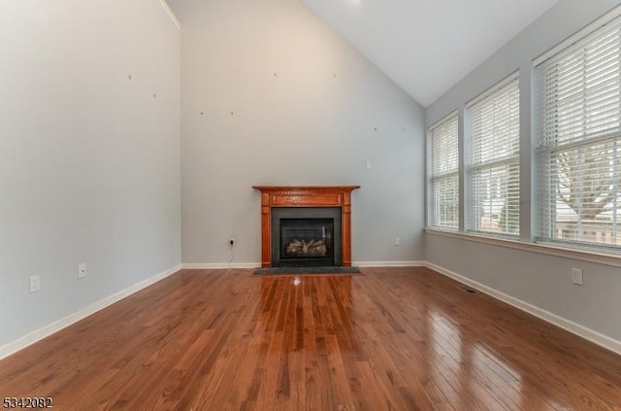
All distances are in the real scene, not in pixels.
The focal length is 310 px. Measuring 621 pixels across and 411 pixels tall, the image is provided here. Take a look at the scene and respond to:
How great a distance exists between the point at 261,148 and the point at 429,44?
107 inches

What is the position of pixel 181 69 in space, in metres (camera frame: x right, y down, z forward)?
(-2.03, -2.14, 4.89)

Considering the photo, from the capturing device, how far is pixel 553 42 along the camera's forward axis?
251 cm

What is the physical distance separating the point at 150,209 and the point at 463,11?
4097 millimetres

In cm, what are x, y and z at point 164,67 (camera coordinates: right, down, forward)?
(-204, -193, 433)

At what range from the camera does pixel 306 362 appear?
1822 millimetres

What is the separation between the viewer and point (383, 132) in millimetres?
5012

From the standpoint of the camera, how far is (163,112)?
429 cm

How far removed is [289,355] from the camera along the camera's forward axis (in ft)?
6.30

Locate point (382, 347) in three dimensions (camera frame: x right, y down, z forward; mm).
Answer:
(475, 931, 2035)

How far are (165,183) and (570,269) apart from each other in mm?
4507

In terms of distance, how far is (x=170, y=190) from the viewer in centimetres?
447

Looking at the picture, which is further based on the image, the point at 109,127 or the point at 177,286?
the point at 177,286

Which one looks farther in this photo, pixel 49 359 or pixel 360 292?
pixel 360 292

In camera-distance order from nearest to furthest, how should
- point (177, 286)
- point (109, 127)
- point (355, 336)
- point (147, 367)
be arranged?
1. point (147, 367)
2. point (355, 336)
3. point (109, 127)
4. point (177, 286)

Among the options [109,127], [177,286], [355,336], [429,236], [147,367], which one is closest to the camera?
[147,367]

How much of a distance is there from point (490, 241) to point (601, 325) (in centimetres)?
131

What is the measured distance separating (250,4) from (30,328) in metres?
5.01

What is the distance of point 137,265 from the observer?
3.55 meters

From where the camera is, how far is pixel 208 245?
4871mm

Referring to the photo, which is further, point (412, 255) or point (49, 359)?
point (412, 255)

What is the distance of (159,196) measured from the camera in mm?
4125

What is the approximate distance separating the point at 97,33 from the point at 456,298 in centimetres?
431
